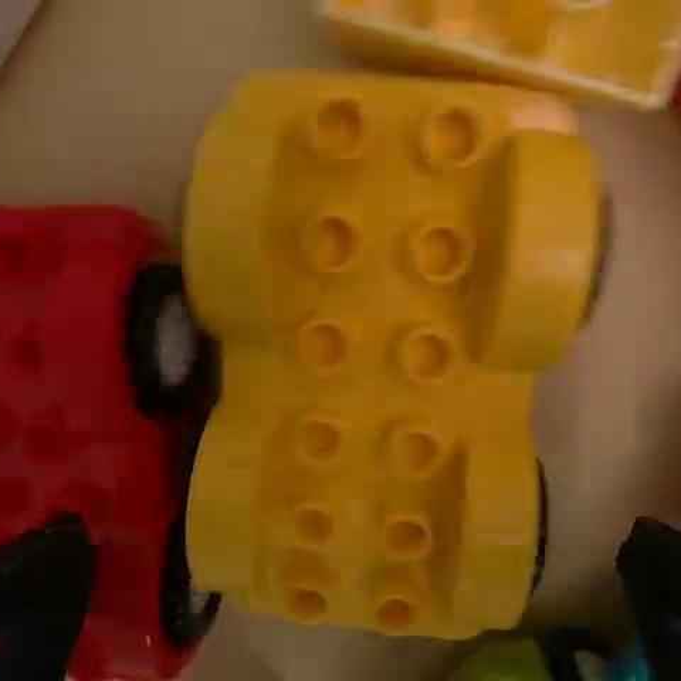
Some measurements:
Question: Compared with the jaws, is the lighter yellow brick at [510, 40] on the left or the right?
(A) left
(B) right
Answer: (B) right

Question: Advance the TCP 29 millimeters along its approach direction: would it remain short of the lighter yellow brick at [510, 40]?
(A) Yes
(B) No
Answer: (B) No

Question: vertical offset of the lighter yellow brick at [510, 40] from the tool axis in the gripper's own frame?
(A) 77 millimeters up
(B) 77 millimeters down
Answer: (A) 77 millimeters up

